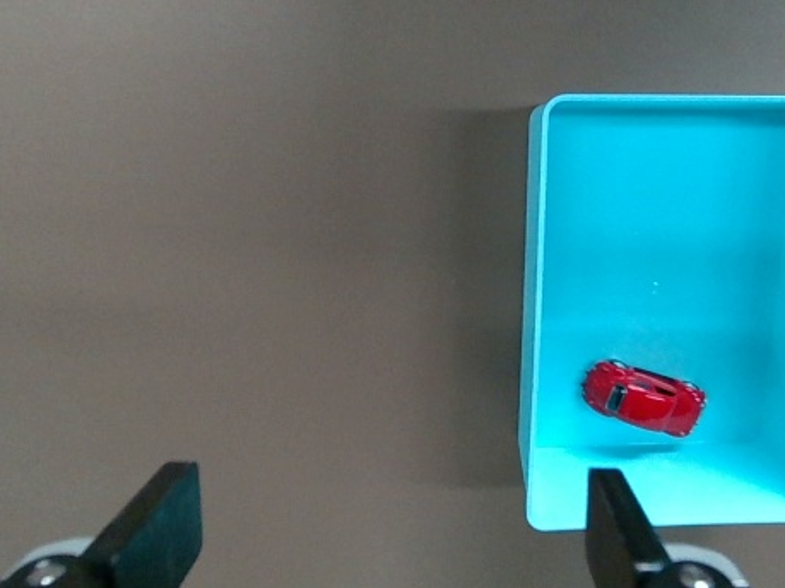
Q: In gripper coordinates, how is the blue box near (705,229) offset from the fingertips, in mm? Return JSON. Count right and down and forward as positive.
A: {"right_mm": 227, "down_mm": -26, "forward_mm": 374}
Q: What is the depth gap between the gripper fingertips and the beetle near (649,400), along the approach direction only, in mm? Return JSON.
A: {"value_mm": 344}
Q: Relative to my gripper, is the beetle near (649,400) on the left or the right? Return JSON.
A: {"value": "right"}
